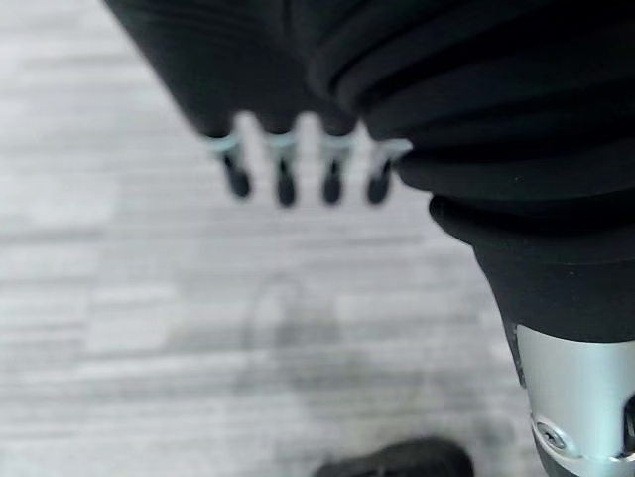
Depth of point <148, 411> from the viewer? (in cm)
Approximately 38.0 centimetres
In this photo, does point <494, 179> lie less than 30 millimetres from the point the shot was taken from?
No
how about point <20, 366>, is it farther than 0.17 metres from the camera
Yes
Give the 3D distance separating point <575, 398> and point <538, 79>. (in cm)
Approximately 13.4 centimetres
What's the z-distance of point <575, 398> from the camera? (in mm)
Approximately 130 millimetres
